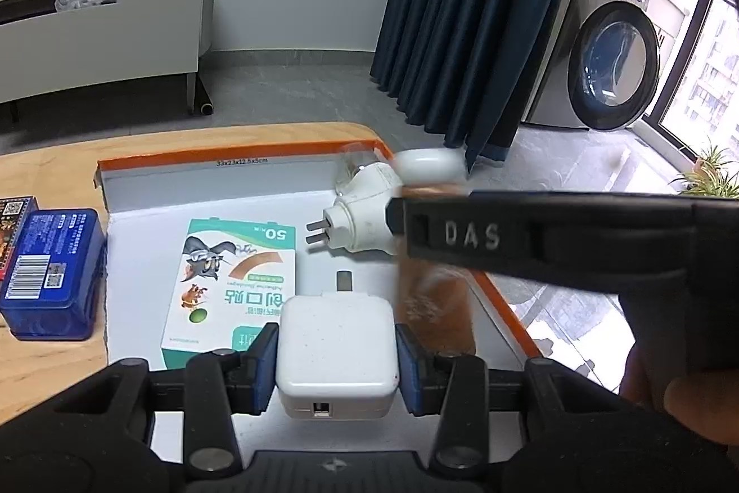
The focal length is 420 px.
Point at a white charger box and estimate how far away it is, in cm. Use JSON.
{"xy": [337, 358], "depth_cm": 13.1}
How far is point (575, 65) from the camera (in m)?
1.32
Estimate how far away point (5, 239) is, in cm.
23.7
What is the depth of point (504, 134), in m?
1.18
